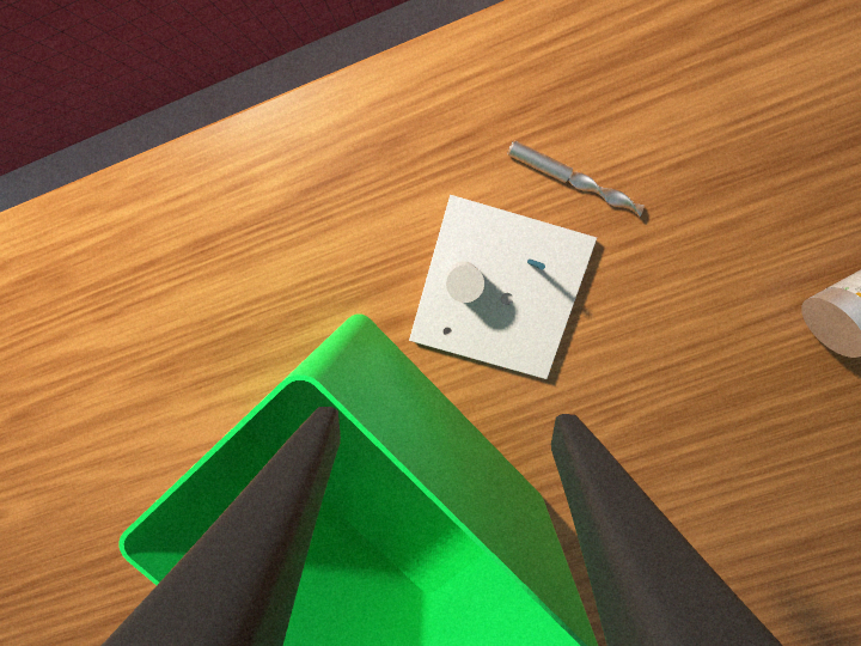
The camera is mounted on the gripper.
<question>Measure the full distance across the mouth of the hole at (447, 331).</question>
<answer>0.7 cm</answer>
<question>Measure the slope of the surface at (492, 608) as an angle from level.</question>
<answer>90°</answer>
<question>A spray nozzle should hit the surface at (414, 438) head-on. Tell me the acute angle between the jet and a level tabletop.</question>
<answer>0°</answer>
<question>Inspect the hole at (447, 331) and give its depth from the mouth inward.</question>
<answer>0.8 cm</answer>
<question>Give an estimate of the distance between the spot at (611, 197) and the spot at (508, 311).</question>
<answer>11.4 cm</answer>
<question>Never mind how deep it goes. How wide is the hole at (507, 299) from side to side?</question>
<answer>1.0 cm</answer>
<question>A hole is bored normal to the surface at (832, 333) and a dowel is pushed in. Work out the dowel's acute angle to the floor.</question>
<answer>0°</answer>
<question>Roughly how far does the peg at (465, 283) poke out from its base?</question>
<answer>3.5 cm</answer>
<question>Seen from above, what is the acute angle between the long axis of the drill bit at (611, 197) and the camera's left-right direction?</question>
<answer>25°</answer>
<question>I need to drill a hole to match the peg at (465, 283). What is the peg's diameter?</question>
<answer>2.7 cm</answer>
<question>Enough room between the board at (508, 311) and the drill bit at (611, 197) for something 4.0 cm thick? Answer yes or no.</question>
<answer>no</answer>
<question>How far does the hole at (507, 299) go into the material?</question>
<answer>0.5 cm</answer>
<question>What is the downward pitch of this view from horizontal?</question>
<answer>78°</answer>
